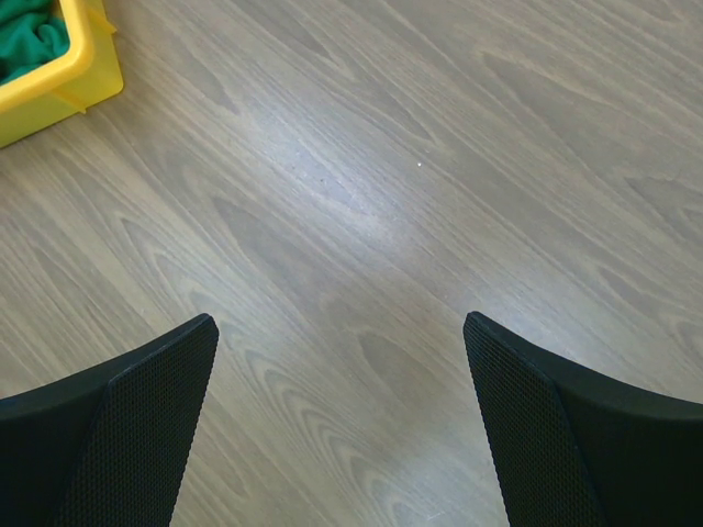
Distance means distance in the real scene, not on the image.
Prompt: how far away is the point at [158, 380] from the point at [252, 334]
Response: 222 millimeters or so.

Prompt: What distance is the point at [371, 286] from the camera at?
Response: The point at [371, 286] sits about 313 millimeters away.

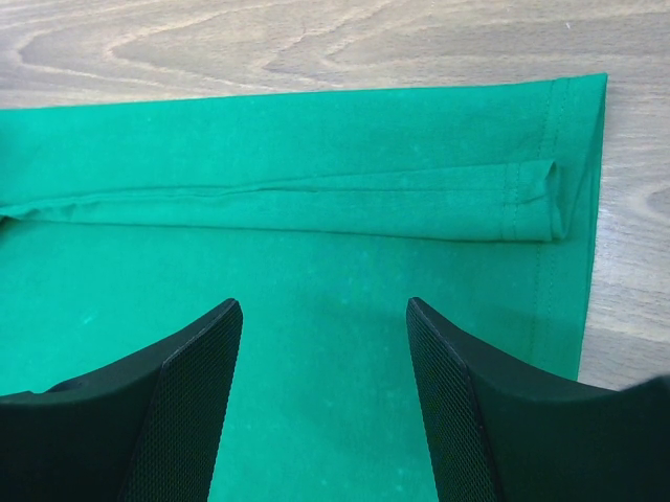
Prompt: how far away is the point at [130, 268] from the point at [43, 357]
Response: 115 millimeters or so.

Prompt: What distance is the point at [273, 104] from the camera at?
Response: The point at [273, 104] sits about 239 millimeters away.

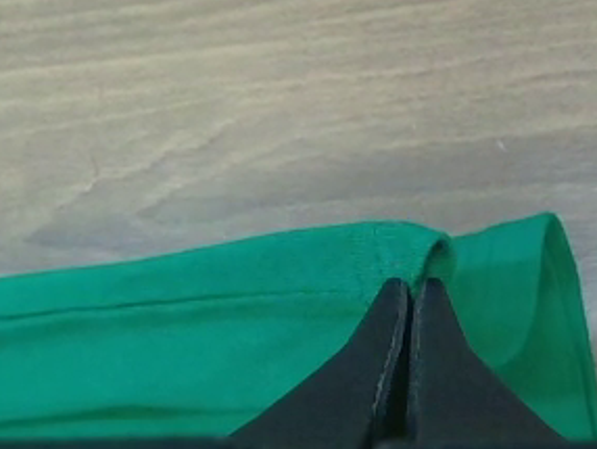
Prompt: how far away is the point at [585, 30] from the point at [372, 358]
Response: 173 millimeters or so.

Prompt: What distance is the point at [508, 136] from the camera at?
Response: The point at [508, 136] sits about 243 millimeters away.

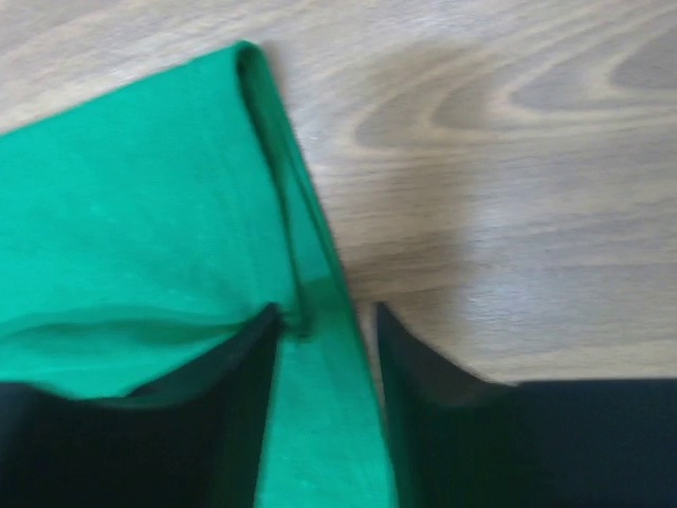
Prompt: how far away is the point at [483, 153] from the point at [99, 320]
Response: 173 millimeters or so.

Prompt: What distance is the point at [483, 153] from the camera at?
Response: The point at [483, 153] sits about 134 millimeters away.

